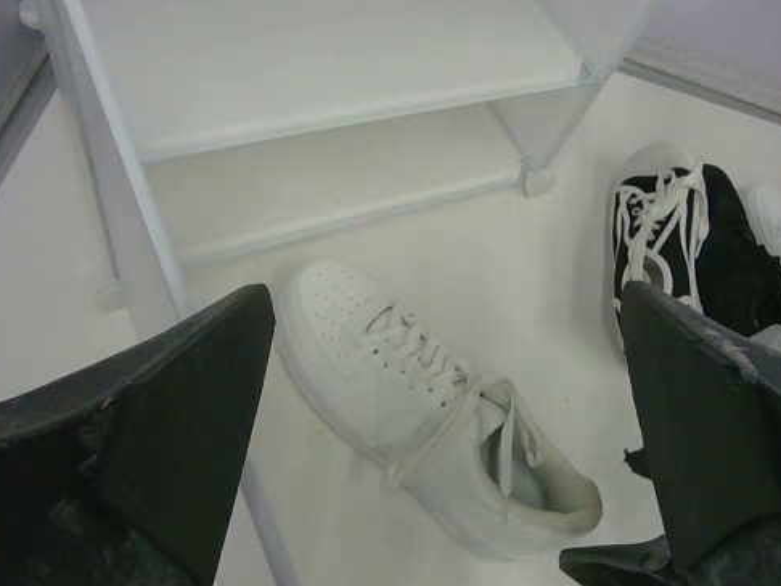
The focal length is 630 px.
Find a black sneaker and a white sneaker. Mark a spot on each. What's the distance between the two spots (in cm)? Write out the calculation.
Black sneaker: at (680, 233), depth ≈ 57.9 cm
White sneaker: at (452, 434), depth ≈ 41.2 cm
Gap across the image ≈ 24.6 cm
Depth gap = 57.9 − 41.2 = 16.7 cm
Distance = √(gap across the image² + depth gap²) = √(24.6² + 16.7²) = 29.7 cm
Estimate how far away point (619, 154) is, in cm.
73.7
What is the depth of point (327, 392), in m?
0.453
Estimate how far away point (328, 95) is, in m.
0.441
